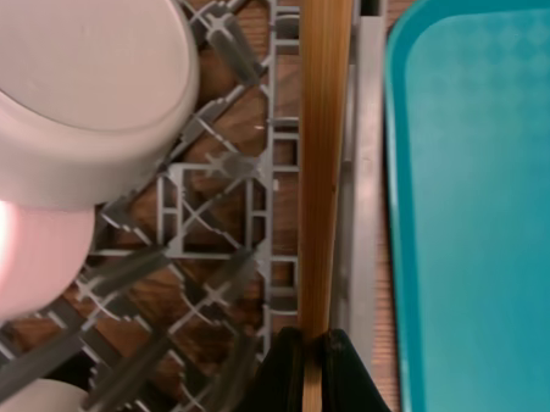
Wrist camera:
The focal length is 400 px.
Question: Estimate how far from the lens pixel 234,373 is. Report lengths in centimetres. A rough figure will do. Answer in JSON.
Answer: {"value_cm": 21}

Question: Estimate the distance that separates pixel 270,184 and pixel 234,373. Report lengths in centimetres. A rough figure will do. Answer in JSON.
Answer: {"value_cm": 11}

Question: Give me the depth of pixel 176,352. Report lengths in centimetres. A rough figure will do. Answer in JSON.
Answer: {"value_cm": 25}

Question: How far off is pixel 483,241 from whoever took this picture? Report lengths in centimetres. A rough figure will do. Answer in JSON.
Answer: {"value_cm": 23}

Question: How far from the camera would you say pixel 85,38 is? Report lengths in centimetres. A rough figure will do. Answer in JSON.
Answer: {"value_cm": 15}

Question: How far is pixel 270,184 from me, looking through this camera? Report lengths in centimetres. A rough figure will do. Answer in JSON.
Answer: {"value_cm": 24}

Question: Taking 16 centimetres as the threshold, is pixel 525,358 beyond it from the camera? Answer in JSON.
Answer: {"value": true}

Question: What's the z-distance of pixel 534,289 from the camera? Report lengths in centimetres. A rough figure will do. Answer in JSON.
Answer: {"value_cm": 23}

